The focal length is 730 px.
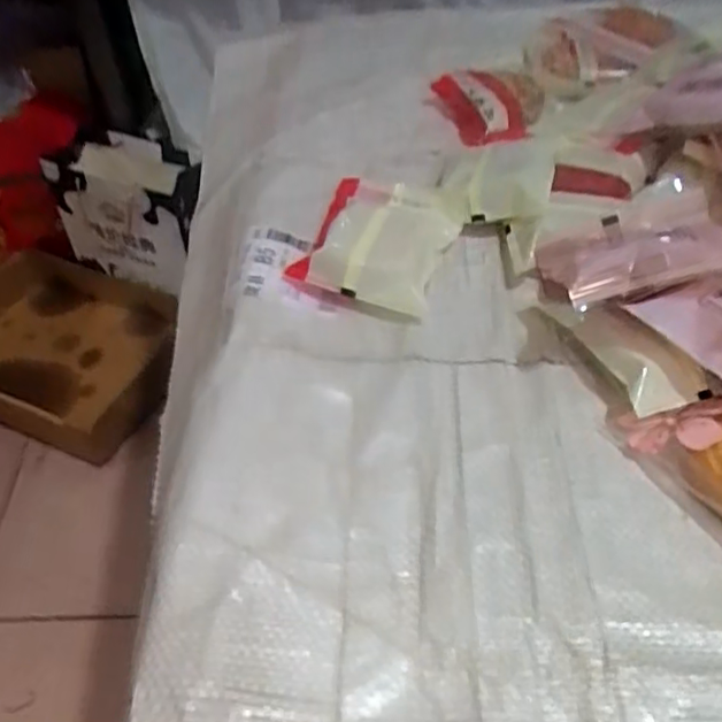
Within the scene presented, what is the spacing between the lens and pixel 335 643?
1.081ft

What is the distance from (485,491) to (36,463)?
3.292 ft

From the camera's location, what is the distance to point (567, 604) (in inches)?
13.12

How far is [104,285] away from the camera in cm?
143.2

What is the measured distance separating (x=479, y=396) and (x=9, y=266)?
4.105 ft

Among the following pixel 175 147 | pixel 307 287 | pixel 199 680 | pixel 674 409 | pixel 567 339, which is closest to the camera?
pixel 199 680

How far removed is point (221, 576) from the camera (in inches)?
13.36

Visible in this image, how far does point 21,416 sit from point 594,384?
1.03m

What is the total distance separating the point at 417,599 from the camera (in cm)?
34.4

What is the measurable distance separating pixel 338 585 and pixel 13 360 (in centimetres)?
122.5

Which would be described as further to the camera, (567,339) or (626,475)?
(567,339)

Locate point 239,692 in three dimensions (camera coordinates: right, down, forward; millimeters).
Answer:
(-50, 137, 302)

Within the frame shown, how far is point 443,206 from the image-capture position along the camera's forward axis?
0.52 m

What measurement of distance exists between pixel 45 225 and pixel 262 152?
89.6cm

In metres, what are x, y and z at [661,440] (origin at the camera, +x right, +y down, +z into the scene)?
(0.158, 0.042, 0.384)

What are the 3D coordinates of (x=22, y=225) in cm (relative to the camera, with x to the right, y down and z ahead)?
(-61.6, -24.6, 132.9)

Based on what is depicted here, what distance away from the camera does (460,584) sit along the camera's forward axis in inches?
13.55

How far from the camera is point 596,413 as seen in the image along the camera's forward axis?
0.41 m

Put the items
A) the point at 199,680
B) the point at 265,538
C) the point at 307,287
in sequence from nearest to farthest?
the point at 199,680, the point at 265,538, the point at 307,287

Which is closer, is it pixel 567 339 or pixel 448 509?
pixel 448 509

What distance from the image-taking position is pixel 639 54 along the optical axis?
66.9 cm

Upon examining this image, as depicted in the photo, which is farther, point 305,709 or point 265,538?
point 265,538

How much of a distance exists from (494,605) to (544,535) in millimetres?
44
